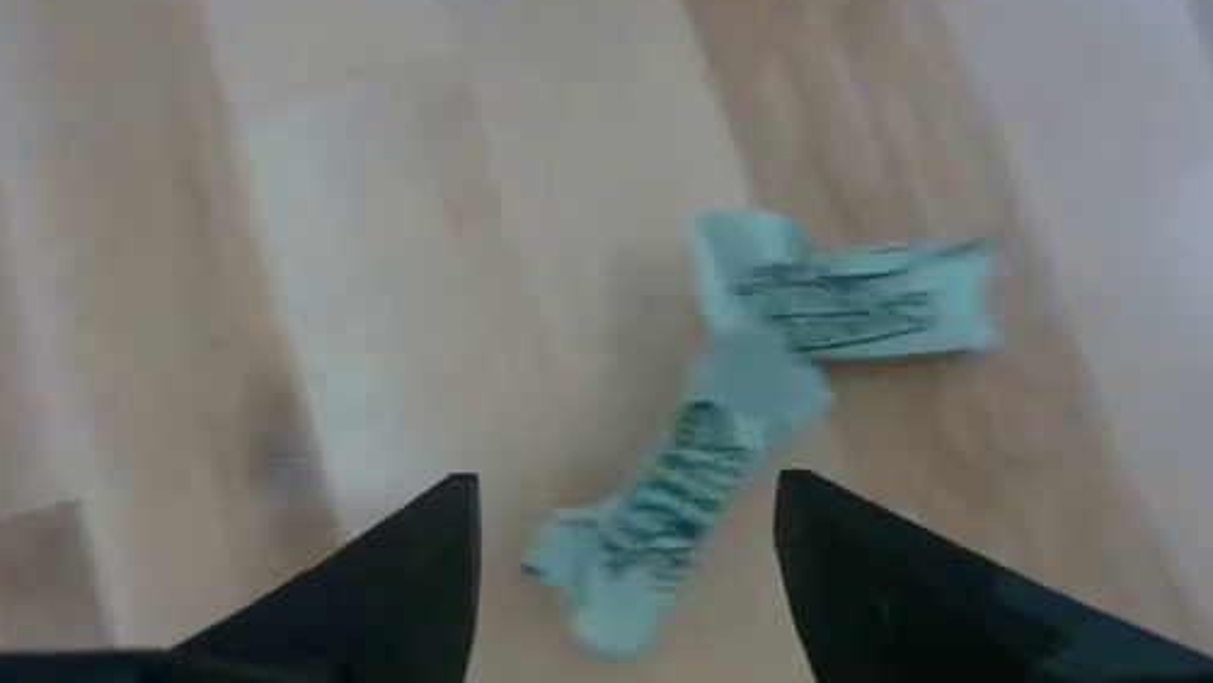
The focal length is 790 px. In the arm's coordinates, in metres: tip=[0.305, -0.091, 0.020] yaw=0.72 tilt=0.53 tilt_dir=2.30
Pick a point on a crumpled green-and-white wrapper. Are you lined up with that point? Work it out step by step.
Crumpled green-and-white wrapper: at (756, 412)
Going straight down, the gripper lands at: (629, 510)
Gap right in the image ≈ 0.020 m
Gap up in the image ≈ 0.015 m
Image right, in the arm's axes = (cos(yaw), sin(yaw)) = (cos(0.72), sin(0.72)) = (0.752, 0.659)
Image up, in the arm's axes = (-sin(yaw), cos(yaw)) = (-0.659, 0.752)
Move = gap right · image right + gap up · image up = 0.020 · (0.752, 0.659) + 0.015 · (-0.659, 0.752) = (0.005, 0.024) m
Target = tip + move = (0.305, -0.091) + (0.005, 0.024) = (0.310, -0.067) m
Length of the move = √(0.005² + 0.024²) = 0.025 m
Lined up (within 0.02 m)? 0.025 ≥ 0.02, so no
